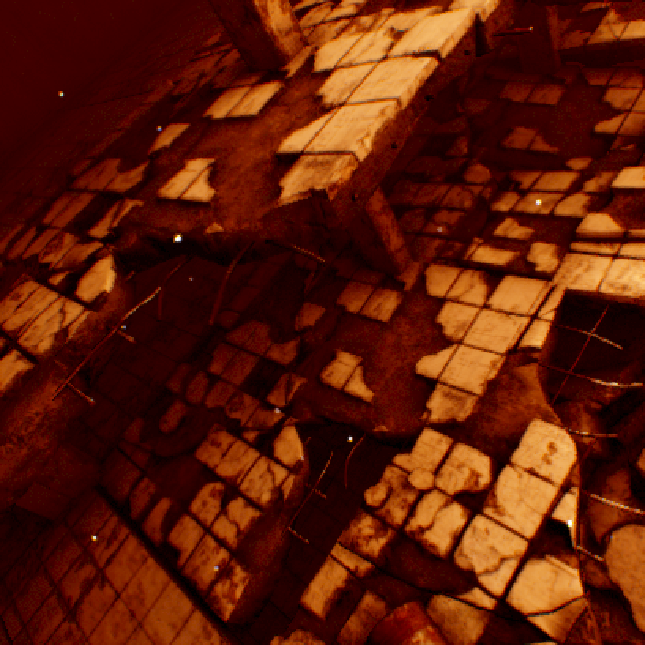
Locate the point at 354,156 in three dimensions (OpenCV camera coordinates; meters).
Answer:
(0.21, -1.09, 3.40)

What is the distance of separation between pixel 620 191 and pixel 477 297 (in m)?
2.30

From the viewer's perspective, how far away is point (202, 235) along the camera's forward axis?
385 centimetres

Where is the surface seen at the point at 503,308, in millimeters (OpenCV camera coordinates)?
(2147, -154, 5923)

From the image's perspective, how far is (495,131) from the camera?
8.74 metres

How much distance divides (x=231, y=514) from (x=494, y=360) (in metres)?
3.58

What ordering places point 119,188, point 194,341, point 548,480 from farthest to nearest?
point 194,341
point 119,188
point 548,480

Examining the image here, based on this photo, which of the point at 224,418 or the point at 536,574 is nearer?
the point at 536,574

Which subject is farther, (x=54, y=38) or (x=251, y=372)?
(x=54, y=38)

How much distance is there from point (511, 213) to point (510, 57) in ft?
14.0

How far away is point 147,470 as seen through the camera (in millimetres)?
7321

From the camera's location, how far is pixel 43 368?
3.87 m

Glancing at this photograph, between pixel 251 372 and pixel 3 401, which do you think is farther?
pixel 251 372

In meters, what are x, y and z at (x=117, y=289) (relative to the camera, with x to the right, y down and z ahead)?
(-1.69, -0.26, 4.23)

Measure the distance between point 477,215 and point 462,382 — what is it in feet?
9.67

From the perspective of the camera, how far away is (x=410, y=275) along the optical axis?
7079mm

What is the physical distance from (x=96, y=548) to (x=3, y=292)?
3558 mm

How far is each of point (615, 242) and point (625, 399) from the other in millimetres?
2229

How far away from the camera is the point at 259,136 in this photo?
14.9 ft

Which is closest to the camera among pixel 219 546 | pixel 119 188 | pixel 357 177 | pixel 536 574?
pixel 357 177

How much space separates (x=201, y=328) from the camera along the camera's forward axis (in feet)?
28.7

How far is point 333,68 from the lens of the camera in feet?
14.9

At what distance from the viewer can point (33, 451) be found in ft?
11.7
